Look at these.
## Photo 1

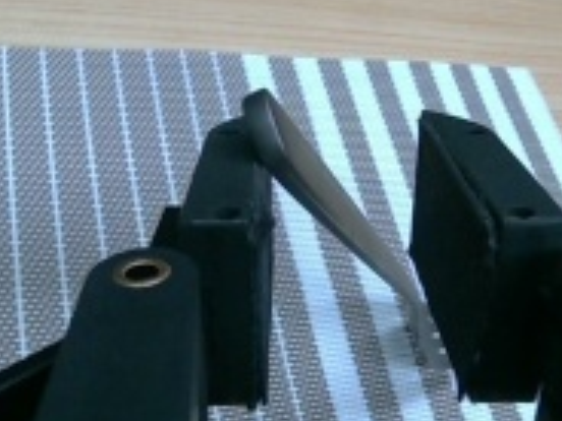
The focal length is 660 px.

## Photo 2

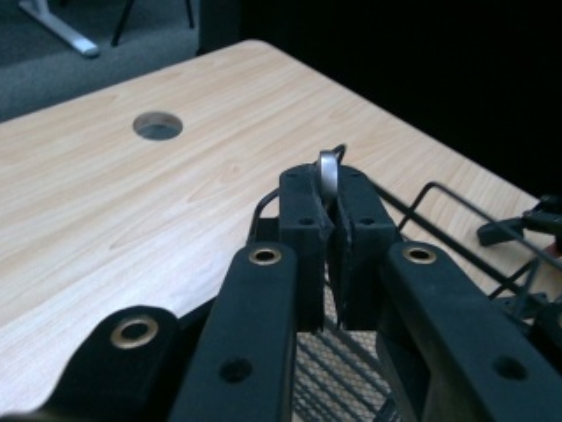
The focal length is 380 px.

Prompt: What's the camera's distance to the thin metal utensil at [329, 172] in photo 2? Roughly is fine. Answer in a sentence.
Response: The depth of the thin metal utensil at [329, 172] in photo 2 is 103 millimetres.

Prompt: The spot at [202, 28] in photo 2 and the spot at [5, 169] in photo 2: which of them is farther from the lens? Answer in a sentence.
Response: In terms of distance to the camera, between the spot at [202, 28] in photo 2 and the spot at [5, 169] in photo 2 the larger belongs to the spot at [202, 28] in photo 2.

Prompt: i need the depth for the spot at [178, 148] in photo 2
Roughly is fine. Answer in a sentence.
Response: The depth of the spot at [178, 148] in photo 2 is 382 millimetres.

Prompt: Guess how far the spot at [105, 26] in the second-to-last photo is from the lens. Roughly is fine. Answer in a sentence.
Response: The camera is separated from the spot at [105, 26] in the second-to-last photo by 254 millimetres.

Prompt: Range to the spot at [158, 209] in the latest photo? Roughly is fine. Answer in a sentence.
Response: The spot at [158, 209] in the latest photo is at a depth of 327 millimetres.

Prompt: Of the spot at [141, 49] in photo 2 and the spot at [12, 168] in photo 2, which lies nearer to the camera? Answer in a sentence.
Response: Depth-wise, of the spot at [141, 49] in photo 2 and the spot at [12, 168] in photo 2, the nearer is the spot at [12, 168] in photo 2.

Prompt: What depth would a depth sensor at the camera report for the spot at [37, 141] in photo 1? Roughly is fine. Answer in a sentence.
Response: Looking through the camera, the spot at [37, 141] in photo 1 is about 222 millimetres away.

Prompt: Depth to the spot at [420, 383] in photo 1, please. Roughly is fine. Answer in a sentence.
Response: The estimated depth of the spot at [420, 383] in photo 1 from the camera is 222 millimetres.

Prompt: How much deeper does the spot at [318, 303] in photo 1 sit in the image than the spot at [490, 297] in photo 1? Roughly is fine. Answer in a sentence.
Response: Relative to the spot at [490, 297] in photo 1, the spot at [318, 303] in photo 1 is further back by 143 millimetres.

